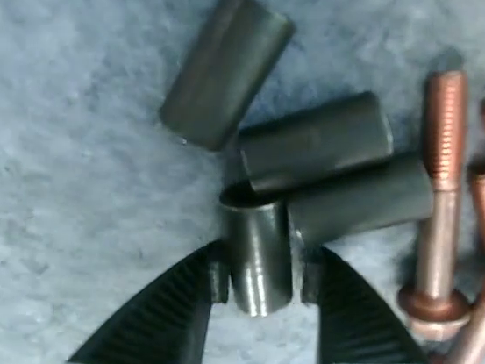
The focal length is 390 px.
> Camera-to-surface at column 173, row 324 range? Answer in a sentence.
The surface at column 173, row 324 is at a depth of 90 mm.
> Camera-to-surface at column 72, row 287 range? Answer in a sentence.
The surface at column 72, row 287 is at a depth of 124 mm.
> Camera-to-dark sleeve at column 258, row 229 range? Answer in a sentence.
The dark sleeve at column 258, row 229 is at a depth of 95 mm.
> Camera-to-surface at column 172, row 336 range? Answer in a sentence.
The surface at column 172, row 336 is at a depth of 87 mm.
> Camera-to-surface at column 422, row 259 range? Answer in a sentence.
The surface at column 422, row 259 is at a depth of 110 mm.
